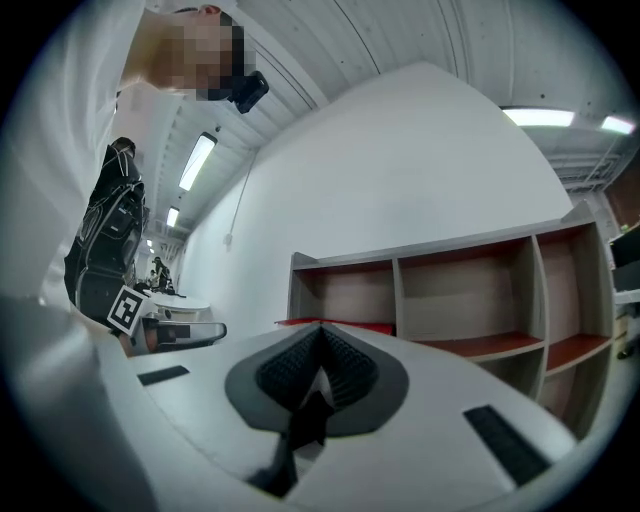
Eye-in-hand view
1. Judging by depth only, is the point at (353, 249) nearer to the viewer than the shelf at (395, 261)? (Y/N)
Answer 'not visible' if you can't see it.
N
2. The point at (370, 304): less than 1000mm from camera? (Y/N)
Y
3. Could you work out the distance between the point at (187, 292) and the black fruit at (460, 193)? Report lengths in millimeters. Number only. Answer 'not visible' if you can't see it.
not visible
